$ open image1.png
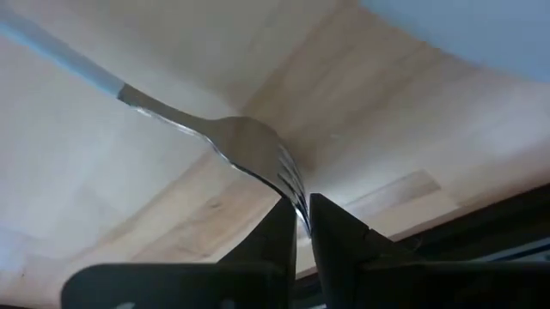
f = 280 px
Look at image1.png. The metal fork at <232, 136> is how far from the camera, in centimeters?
9.1
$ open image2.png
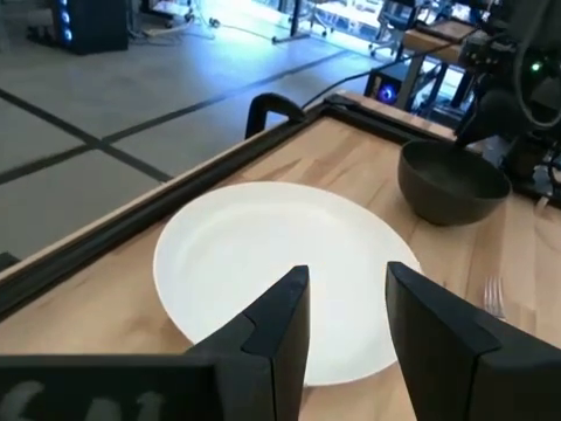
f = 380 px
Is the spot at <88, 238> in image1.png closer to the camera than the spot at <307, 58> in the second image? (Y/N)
Y
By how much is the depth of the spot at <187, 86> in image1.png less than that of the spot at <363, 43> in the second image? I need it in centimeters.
411.0
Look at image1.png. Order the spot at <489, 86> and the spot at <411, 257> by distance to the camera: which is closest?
spot at <411, 257>
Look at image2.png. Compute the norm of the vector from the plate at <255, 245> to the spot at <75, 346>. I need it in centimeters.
17.5
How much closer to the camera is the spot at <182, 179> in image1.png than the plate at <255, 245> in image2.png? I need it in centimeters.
27.7
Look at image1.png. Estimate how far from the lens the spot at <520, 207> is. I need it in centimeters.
12.2
